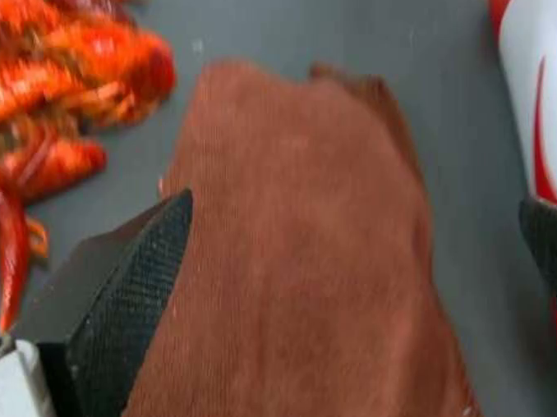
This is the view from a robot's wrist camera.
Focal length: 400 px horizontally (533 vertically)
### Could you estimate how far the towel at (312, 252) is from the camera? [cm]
14.6

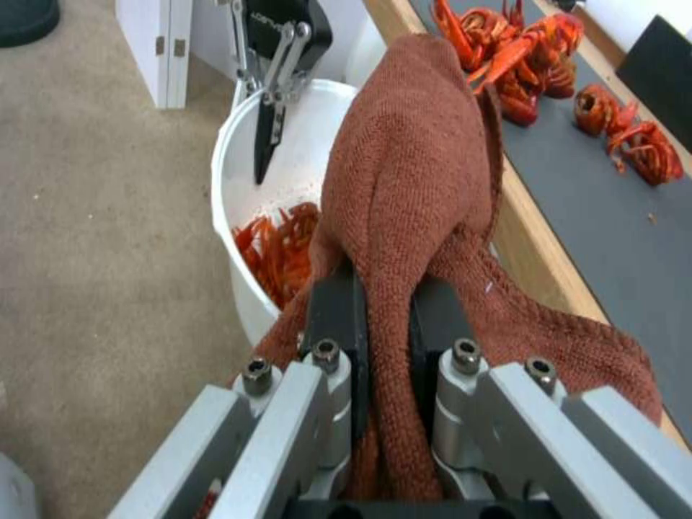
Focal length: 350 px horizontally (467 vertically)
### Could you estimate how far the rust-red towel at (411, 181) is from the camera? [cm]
11.6

